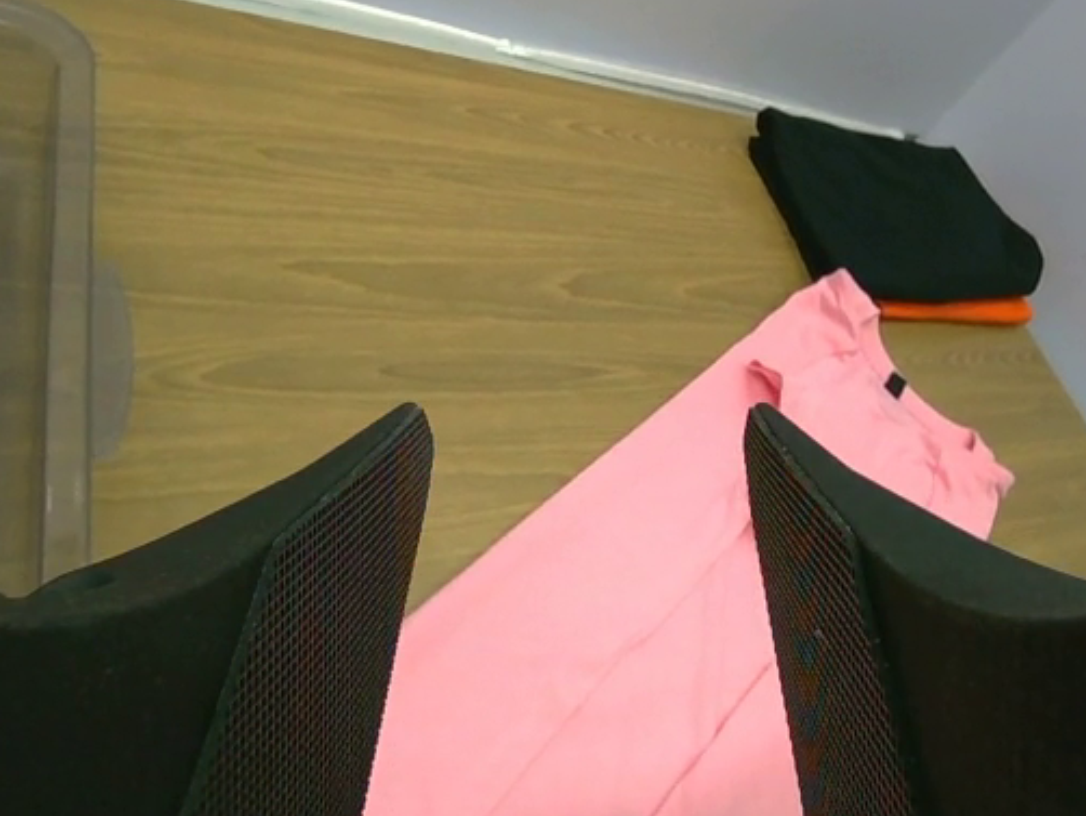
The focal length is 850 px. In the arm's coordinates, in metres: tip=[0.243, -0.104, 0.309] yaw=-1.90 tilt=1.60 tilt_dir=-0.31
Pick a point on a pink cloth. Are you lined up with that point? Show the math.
Pink cloth: at (585, 685)
Where the gripper would land if lowered vertically: (283, 778)
Offset right in the picture ≈ 0.139 m
Offset up in the picture ≈ 0.059 m
Picture right, in the arm's axes = (cos(yaw), sin(yaw)) = (cos(-1.90), sin(-1.90)) = (-0.323, -0.946)
Picture up, in the arm's axes = (-sin(yaw), cos(yaw)) = (0.946, -0.323)
Move = offset right × picture right + offset up × picture up = 0.139 × (-0.323, -0.946) + 0.059 × (0.946, -0.323) = (0.011, -0.151) m
Goal = tip + move = (0.243, -0.104) + (0.011, -0.151) = (0.254, -0.255) m
Length of the move = √(0.011² + (-0.151)²) = 0.151 m
Lined up (within 0.02 m)? 0.151 ≥ 0.02, so no
